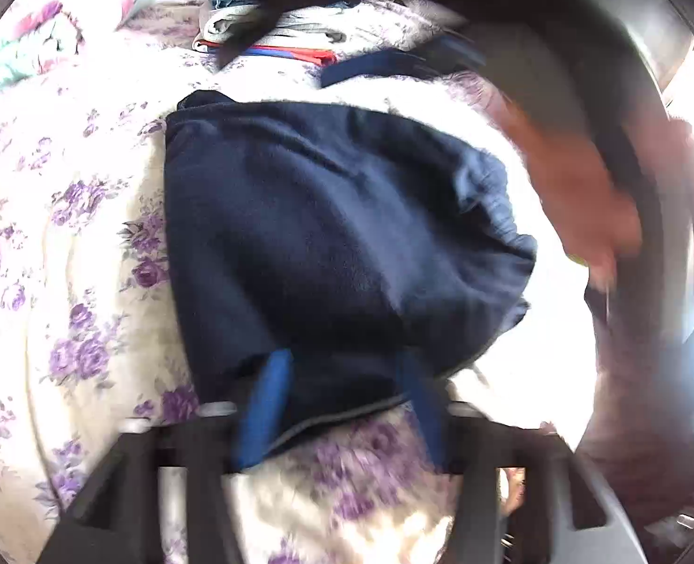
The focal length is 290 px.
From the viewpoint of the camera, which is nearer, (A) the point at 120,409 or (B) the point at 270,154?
(A) the point at 120,409

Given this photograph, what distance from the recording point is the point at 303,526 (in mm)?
89

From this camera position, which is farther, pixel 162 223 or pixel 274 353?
pixel 162 223

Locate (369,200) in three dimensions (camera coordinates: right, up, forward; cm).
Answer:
(1.2, 4.4, 15.3)

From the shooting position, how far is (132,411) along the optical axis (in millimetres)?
86

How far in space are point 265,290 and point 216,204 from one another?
5.1cm

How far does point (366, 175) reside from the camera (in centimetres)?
16.2

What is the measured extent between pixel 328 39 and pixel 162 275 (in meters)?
0.42

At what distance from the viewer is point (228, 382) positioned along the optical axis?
9.9 cm

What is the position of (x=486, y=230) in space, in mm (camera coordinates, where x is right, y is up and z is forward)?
(92, 34, 173)

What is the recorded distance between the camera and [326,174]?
0.485 feet

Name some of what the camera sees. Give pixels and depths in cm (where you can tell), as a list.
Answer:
- pants (334,238): 12.8 cm
- bedspread (76,257)

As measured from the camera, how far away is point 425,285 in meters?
0.14

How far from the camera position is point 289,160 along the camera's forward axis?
5.69 inches

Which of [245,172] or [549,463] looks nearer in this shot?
[549,463]

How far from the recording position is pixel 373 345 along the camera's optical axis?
128 mm

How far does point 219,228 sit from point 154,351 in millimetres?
63

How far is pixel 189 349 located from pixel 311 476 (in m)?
0.07
